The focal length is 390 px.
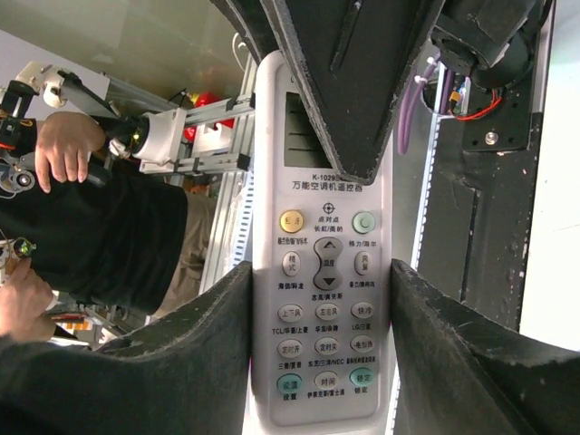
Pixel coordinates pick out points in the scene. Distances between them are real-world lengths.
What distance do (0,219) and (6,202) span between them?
0.04 meters

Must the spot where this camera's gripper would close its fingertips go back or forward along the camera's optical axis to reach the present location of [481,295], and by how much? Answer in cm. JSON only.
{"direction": "forward", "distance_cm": 25.0}

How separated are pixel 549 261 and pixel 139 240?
0.86 metres

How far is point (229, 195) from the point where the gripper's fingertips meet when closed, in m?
0.65

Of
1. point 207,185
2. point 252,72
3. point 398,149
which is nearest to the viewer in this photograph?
point 398,149

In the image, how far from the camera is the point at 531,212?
1.254 feet

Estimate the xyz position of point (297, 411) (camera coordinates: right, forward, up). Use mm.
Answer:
(3, 122, -61)

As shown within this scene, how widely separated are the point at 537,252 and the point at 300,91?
35.9 centimetres

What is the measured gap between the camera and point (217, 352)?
0.271 ft

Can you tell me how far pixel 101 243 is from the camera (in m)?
0.93

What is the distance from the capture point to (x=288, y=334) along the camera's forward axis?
0.402 feet

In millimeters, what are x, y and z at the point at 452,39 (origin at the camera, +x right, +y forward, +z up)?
(146, 338, 160)

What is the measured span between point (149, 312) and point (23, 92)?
53.0 cm

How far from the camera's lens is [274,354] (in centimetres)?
12.1

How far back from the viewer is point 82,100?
3.018 ft

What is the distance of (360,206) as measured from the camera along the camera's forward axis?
0.425 feet

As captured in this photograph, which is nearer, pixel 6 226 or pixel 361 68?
pixel 361 68

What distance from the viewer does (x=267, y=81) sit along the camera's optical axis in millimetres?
128

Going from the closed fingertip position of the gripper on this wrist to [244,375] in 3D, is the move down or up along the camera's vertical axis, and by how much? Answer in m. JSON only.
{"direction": "down", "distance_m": 0.026}

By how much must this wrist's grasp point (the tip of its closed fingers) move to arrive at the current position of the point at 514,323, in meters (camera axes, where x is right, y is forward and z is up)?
(0.213, 0.223, -0.090)

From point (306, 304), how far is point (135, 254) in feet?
2.98

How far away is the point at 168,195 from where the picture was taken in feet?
3.40

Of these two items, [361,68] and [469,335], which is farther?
[361,68]

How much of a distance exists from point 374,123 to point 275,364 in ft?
0.27

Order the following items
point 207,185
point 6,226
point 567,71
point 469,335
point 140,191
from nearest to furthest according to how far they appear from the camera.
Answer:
point 469,335 < point 567,71 < point 6,226 < point 140,191 < point 207,185

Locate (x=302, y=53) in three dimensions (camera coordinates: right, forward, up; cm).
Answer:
(0.4, 11.2, 4.7)

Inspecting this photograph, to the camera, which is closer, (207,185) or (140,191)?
(140,191)
